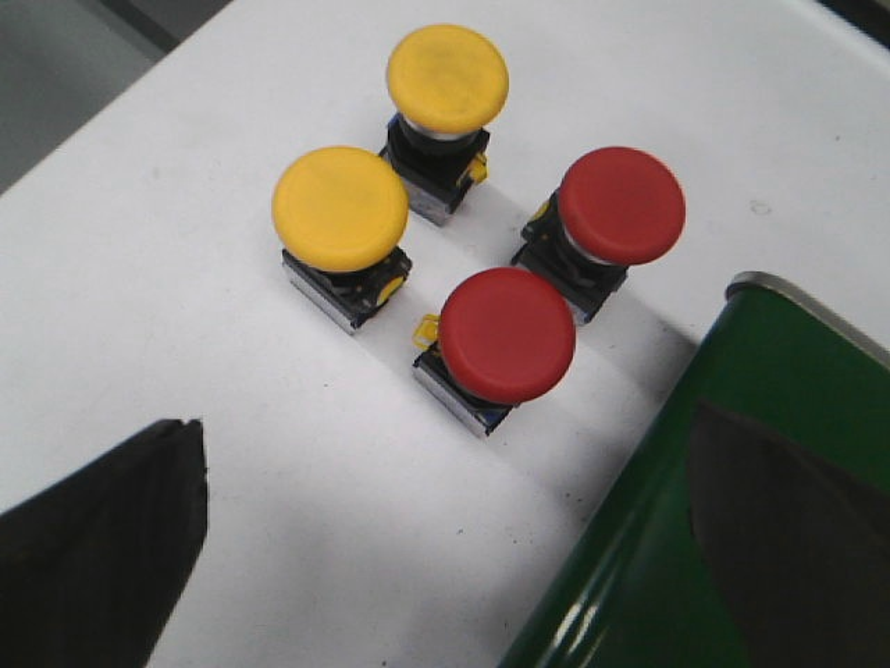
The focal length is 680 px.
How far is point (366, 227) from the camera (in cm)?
18.8
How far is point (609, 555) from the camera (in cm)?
17.7
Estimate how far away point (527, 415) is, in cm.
25.3
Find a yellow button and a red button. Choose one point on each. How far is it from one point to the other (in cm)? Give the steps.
Yellow button: at (341, 198), depth ≈ 19.0 cm
Red button: at (505, 326), depth ≈ 18.4 cm
Offset across the image ≈ 5.7 cm
Depth offset = 19.0 − 18.4 = 0.6 cm
Distance = √(offset across the image² + depth offset²) = √(5.7² + 0.6²) = 5.7 cm
